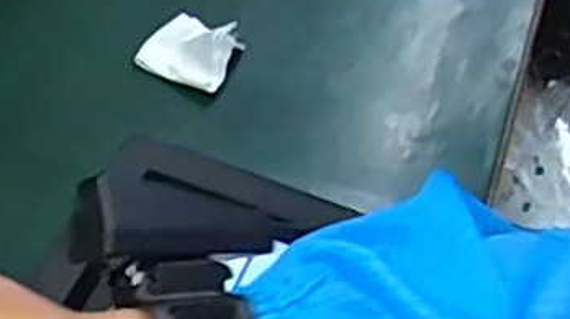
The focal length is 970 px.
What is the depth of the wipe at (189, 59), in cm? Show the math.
Endpoints: (142, 43), (228, 70)
Actual size ≈ 5.2 cm
Apparent size = sqrt((228 - 142)^2 + (70 - 43)^2) = 90 px
Depth = focal length * actual size / apparent size = 970 * 5.2 / 90 = 56.0 cm
